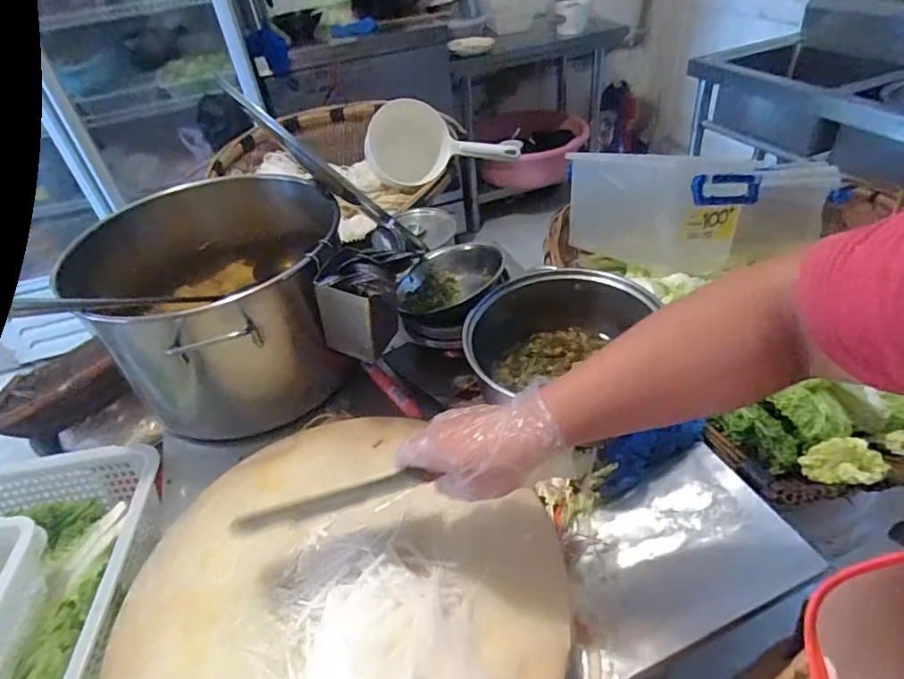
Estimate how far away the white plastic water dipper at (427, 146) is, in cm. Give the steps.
Endpoints: (381, 106), (513, 160)
Real span ≈ 27.8 cm
Span in the image = √((513 - 381)² + (160 - 106)²) = 143 px
Focal length ≈ 530 px
Distance = focal length · real span / span in the image = 530 · 27.8 / 143 = 103.0 cm
